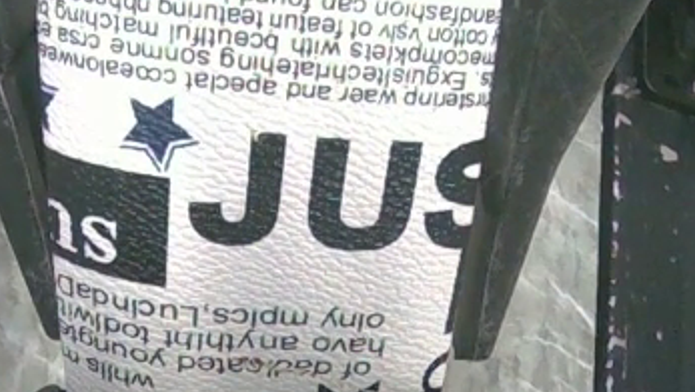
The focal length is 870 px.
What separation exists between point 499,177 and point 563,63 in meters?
0.02

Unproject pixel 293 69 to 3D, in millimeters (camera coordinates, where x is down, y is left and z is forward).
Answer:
(-15, 7, 109)

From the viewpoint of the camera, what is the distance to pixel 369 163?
115mm

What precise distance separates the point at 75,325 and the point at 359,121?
0.05 meters

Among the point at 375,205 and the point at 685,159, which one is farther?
the point at 685,159

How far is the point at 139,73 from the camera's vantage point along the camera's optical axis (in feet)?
0.35

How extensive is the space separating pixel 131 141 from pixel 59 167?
0.01 meters

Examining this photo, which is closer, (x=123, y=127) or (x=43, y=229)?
(x=123, y=127)

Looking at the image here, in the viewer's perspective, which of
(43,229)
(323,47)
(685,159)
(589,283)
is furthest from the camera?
(685,159)

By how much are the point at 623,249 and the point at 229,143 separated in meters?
0.37

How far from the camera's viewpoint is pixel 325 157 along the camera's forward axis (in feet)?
0.37

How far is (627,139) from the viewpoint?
0.47 metres

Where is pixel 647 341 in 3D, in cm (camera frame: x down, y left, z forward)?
(7.2, -14.8, 43.1)

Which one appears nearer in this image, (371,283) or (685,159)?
(371,283)

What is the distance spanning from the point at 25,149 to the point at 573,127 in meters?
0.08

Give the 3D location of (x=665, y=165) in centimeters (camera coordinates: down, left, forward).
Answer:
(-1.5, -16.7, 47.3)

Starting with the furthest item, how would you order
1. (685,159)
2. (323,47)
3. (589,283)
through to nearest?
1. (685,159)
2. (589,283)
3. (323,47)

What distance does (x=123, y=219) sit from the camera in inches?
4.50

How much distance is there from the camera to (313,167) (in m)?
0.11

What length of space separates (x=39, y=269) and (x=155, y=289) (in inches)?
1.15

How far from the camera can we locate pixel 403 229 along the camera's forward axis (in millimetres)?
119

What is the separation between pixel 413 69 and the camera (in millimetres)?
112

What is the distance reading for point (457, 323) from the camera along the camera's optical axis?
0.466 feet
